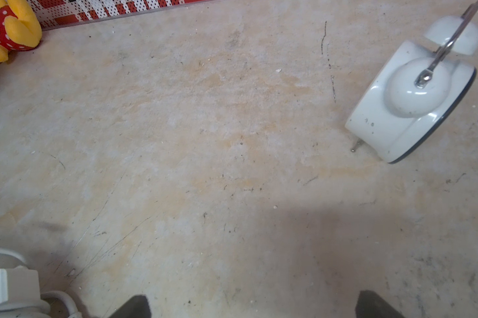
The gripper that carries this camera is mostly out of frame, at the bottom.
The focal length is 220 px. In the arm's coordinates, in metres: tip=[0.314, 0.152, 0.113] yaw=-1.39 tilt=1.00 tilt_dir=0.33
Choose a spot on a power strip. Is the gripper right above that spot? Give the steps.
Power strip: pixel (7, 285)
Where the gripper would land: (279, 317)
Error right in the image ≈ -0.228 m
Error up in the image ≈ 0.021 m
Image right, in the arm's axes = (cos(yaw), sin(yaw)) = (cos(-1.39), sin(-1.39)) = (0.180, -0.984)
Image up, in the arm's axes = (-sin(yaw), cos(yaw)) = (0.984, 0.180)
Move = error right * image right + error up * image up = -0.228 * (0.180, -0.984) + 0.021 * (0.984, 0.180) = (-0.020, 0.228) m
Goal = tip + move = (0.314, 0.152) + (-0.020, 0.228) = (0.294, 0.380) m
Length of the move = sqrt((-0.020)^2 + 0.228^2) = 0.229 m
Lined up (within 0.02 m)? 0.229 >= 0.02, so no
